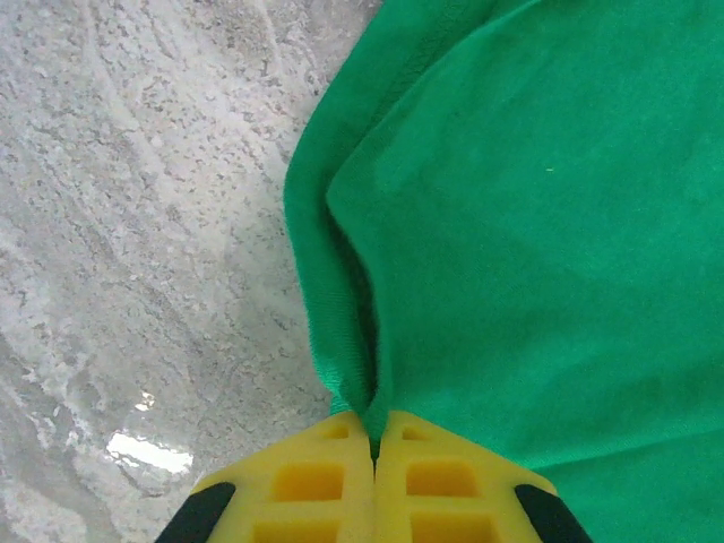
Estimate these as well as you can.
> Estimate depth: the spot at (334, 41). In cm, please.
11.9cm
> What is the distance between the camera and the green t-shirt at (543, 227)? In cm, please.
13.4cm
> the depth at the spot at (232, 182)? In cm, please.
11.6cm
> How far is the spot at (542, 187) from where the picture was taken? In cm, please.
13.3cm
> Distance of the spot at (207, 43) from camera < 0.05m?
no
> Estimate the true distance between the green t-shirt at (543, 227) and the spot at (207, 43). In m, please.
0.107m
